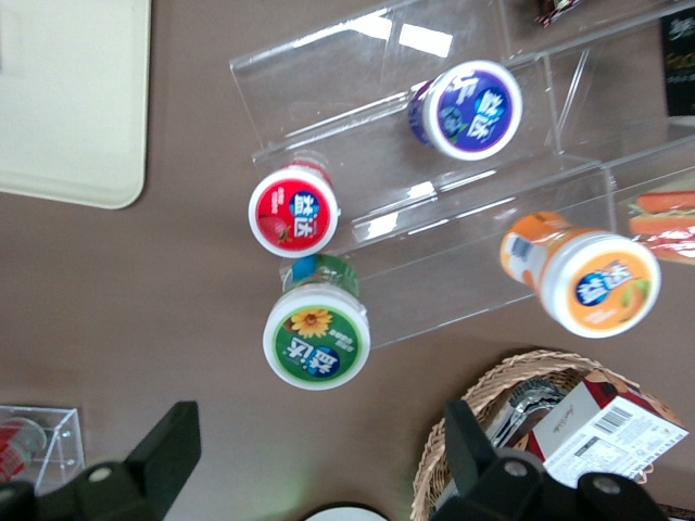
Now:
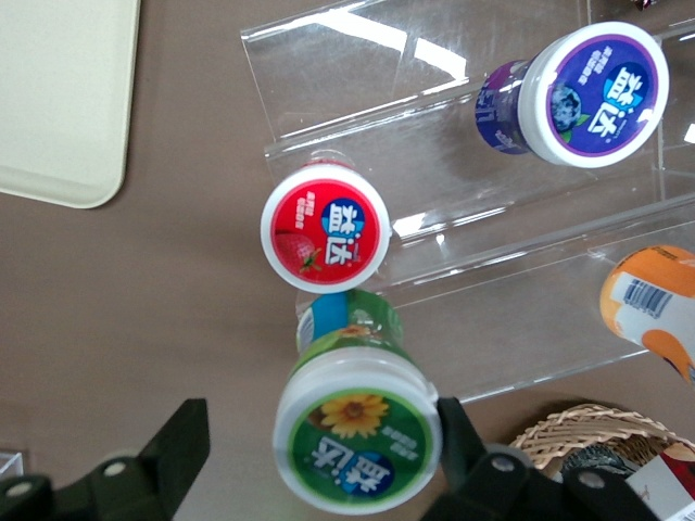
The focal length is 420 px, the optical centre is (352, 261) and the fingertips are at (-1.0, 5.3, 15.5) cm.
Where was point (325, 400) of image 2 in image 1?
[292, 314]
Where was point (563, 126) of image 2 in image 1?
[449, 133]
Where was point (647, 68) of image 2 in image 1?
[504, 90]
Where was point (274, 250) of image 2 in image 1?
[258, 229]
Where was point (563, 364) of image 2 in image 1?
[479, 303]
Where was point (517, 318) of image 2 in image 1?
[441, 271]
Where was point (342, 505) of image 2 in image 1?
[309, 383]
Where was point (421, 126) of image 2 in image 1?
[373, 129]
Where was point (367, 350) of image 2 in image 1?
[320, 285]
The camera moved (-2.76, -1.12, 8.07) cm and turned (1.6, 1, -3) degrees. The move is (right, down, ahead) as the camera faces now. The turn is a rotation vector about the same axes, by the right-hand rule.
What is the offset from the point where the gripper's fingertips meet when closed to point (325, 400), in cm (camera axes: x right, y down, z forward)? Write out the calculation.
Match in image 1: (292, 314)
Lens distortion: small
With the camera's turn undone = (292, 314) rotated by (-1.6, -1, 3) degrees = (281, 323)
Shift in y = 323 − 400 = -77 px
Pixels from centre = 323 − 261 = 62 px
Depth = (focal length × move down − pixels from centre × move ahead) ÷ shift = (420 × (-1.12) − 62 × 8.07) ÷ (-77) = (-470.4 − 500.34) ÷ (-77) = -970.74 ÷ (-77) = 12.6 cm
Right of the camera = (x − centre x) × depth ÷ focal length = (325 − 352) × 12.6 ÷ 420 = -0.8 cm
Down from the camera = (y − centre y) × depth ÷ focal length = (400 − 261) × 12.6 ÷ 420 = 4.2 cm
Offset = (right, down, depth) − fingertips = (-0.8, 4.2, 12.6) − (-1.0, 5.3, 15.5) = (0.2, -1.1, -2.9) cm
Between the fingers? maybe
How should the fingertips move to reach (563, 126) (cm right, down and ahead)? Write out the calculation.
Match in image 1: (449, 133)
Lens distortion: small
With the camera's turn undone = (449, 133) rotated by (-1.6, -1, 3) degrees = (447, 151)
Shift in x = 447 − 563 = -116 px
Pixels from centre = 447 − 352 = 95 px
Depth = (focal length × move right − pixels from centre × move ahead) ÷ shift = (420 × (-2.76) − 95 × 8.07) ÷ (-116) = (-1159.2 − 766.65) ÷ (-116) = -1925.85 ÷ (-116) = 16.6 cm
Right of the camera = (x − centre x) × depth ÷ focal length = (563 − 352) × 16.6 ÷ 420 = 8.3 cm
Down from the camera = (y − centre y) × depth ÷ focal length = (126 − 261) × 16.6 ÷ 420 = -5.3 cm
Offset = (right, down, depth) − fingertips = (8.3, -5.3, 16.6) − (-1.0, 5.3, 15.5) = (9.3, -10.6, 1.1) cm
Between the fingers? no
